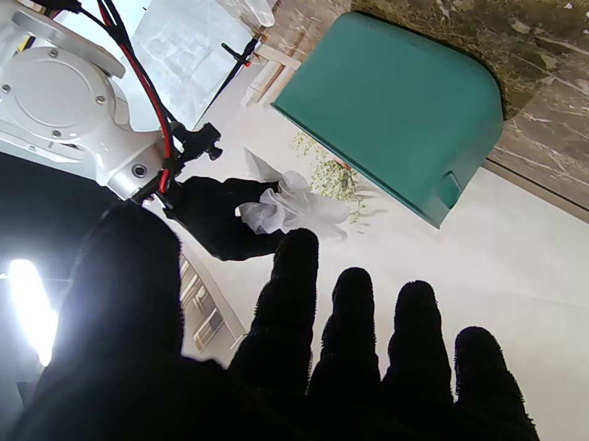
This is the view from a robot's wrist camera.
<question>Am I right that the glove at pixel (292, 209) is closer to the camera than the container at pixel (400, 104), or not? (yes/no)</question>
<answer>No</answer>
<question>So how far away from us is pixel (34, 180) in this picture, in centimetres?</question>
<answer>329.9 centimetres</answer>
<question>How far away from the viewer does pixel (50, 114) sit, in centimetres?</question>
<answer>30.1 centimetres</answer>
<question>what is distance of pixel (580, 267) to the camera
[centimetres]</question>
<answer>47.5 centimetres</answer>
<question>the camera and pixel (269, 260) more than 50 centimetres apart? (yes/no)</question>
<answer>Yes</answer>
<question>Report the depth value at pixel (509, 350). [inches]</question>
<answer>19.8 inches</answer>
